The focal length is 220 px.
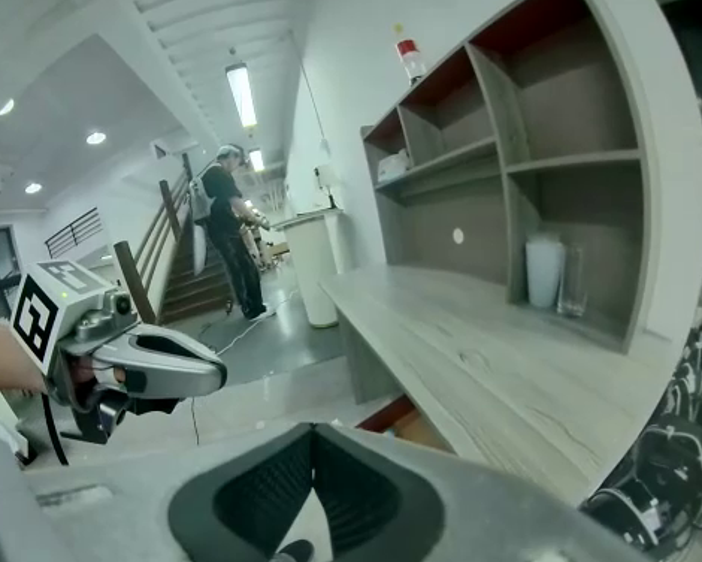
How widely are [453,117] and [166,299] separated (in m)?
3.82

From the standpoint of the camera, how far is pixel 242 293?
194.3 centimetres

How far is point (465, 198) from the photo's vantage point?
677 mm

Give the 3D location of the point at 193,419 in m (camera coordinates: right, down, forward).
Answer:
(-0.948, 0.834, 1.013)

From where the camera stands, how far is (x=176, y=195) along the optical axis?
13.427 feet

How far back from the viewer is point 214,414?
3.314ft

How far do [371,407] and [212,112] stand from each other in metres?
3.77

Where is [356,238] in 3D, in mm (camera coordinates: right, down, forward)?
(42, -321, 1715)

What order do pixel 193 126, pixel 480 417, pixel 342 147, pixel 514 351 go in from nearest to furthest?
1. pixel 480 417
2. pixel 514 351
3. pixel 342 147
4. pixel 193 126

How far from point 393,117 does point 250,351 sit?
1.49m

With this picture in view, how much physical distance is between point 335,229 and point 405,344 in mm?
1911

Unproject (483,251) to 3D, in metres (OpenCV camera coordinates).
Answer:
(0.403, -0.095, 0.662)

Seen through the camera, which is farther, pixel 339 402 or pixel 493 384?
pixel 339 402

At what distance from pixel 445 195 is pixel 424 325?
0.52 m

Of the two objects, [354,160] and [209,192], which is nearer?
[354,160]

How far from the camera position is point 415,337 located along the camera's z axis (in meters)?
0.41

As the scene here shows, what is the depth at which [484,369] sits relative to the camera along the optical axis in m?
0.29

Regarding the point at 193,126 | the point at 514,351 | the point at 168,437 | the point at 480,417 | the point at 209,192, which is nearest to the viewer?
the point at 480,417

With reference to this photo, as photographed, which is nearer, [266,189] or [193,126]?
[193,126]

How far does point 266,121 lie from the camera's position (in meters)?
3.08

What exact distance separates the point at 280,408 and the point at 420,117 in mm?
1477

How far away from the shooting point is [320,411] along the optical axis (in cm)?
114.3

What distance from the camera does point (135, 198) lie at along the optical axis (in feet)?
8.98
